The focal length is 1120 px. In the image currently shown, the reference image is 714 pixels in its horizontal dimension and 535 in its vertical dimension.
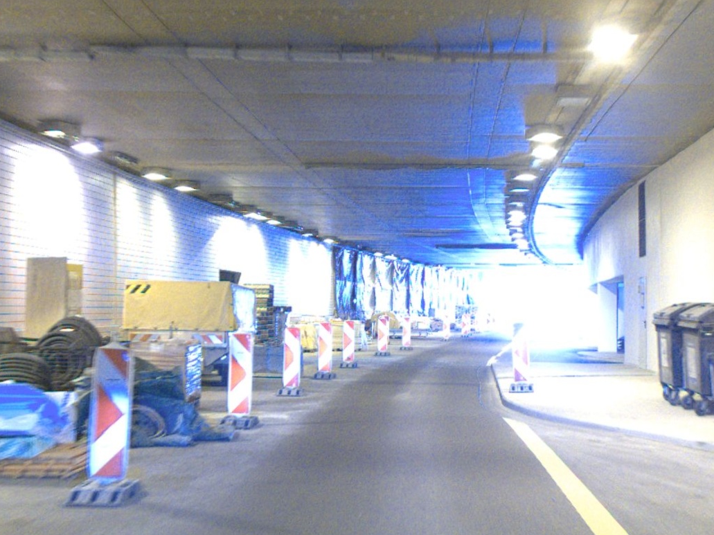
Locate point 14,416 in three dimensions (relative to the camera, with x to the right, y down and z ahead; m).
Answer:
(-3.11, 1.30, 10.27)

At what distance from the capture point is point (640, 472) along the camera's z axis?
1078 cm

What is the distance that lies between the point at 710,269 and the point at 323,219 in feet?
70.3

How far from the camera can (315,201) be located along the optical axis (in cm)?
3268

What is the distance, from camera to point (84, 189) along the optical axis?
2249 cm

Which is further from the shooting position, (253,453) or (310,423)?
(310,423)

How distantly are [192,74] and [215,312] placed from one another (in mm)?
6693

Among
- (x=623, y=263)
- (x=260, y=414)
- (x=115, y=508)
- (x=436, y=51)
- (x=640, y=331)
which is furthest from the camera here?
(x=623, y=263)

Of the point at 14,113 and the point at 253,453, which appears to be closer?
the point at 253,453

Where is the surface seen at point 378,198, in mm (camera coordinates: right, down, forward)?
(615, -1834, 31436)

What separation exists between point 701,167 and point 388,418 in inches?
304

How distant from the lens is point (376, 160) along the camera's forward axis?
914 inches

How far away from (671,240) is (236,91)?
10504mm

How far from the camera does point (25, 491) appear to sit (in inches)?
366

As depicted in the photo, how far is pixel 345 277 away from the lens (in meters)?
55.7

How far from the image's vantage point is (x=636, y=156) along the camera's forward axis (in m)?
21.9

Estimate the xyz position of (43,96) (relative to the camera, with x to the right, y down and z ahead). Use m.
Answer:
(-4.61, -2.39, 16.79)

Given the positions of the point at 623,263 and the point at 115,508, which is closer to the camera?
the point at 115,508

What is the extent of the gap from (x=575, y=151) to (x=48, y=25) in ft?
39.0

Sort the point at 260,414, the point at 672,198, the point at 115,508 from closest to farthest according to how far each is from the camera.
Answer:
the point at 115,508 → the point at 260,414 → the point at 672,198

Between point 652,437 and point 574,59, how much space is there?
14.7ft

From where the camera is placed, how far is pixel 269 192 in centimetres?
3008

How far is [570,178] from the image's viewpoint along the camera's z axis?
85.5 feet
